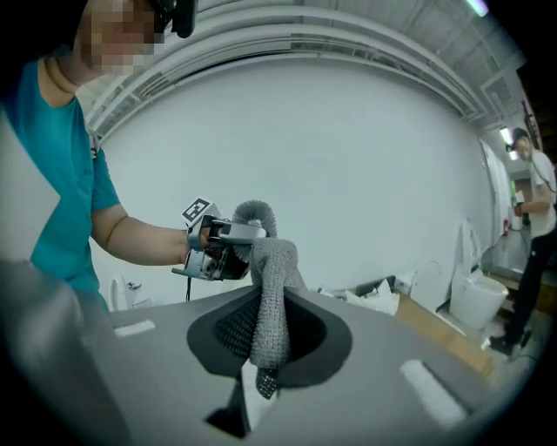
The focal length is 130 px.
How much farther pixel (255, 204) is than the cloth @ (270, 296) from the camera: 12.0 centimeters.
Of pixel (318, 314) and pixel (237, 172), nearest the camera position is pixel (318, 314).
The depth of pixel (383, 230) is 72.6 centimeters.
The estimated distance from pixel (383, 230) to the cloth @ (270, 296) is 95.8 centimeters.
Of pixel (306, 225) and pixel (300, 320), nearest the camera position is pixel (300, 320).
Seen from the camera, pixel (376, 278) lies at a depth of 71.9 centimeters.
